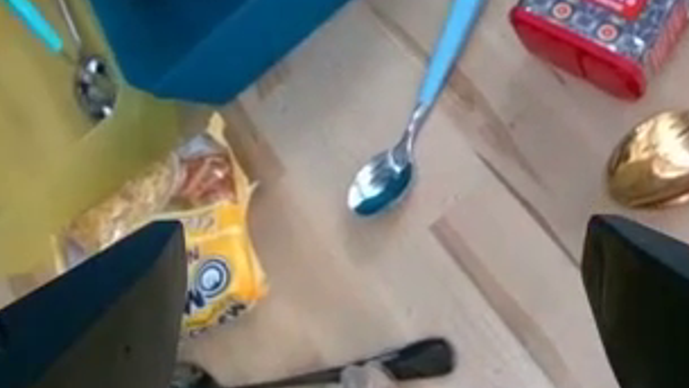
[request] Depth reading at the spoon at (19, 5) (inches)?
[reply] 16.4 inches
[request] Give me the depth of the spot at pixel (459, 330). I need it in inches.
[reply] 14.4 inches
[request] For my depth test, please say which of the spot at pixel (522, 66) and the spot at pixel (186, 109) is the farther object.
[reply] the spot at pixel (186, 109)
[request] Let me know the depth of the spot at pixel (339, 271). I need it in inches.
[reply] 15.8 inches
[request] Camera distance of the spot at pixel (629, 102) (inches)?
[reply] 13.7 inches
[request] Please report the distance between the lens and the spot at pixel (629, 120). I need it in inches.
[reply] 13.7 inches
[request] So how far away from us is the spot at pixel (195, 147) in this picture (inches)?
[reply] 16.4 inches
